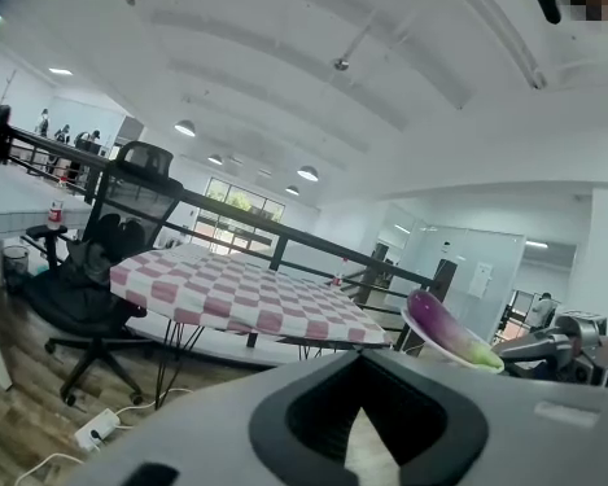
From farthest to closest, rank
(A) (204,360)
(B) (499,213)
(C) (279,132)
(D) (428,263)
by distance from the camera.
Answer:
(C) (279,132), (D) (428,263), (B) (499,213), (A) (204,360)

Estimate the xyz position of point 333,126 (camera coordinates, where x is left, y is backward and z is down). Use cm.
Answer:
(-60.7, -439.5, -284.1)

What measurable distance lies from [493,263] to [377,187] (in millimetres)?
2851

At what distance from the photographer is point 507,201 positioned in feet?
7.93

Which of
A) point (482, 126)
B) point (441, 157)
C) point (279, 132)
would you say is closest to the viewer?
point (482, 126)

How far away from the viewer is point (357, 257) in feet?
4.88

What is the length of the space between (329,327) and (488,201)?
14.025ft

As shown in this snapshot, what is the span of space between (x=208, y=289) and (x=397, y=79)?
3741mm

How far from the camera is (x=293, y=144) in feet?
18.23

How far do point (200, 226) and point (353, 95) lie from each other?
19.895 ft

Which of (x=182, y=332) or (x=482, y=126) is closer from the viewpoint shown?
(x=182, y=332)

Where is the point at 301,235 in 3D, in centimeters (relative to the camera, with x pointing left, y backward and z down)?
(1.9, -139.4, -5.5)

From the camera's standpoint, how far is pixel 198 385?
102.8 cm

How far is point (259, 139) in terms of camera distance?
18.626ft

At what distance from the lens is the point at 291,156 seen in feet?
19.61

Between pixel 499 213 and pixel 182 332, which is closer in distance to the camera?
pixel 182 332

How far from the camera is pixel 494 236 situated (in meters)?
2.75

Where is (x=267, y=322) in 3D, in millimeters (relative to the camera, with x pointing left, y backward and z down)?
(138, -682, 279)

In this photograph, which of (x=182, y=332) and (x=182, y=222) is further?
(x=182, y=222)

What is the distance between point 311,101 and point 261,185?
3645 mm

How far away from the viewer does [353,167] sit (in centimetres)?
540.9

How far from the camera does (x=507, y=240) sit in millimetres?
2453

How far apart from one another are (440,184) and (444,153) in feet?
1.84
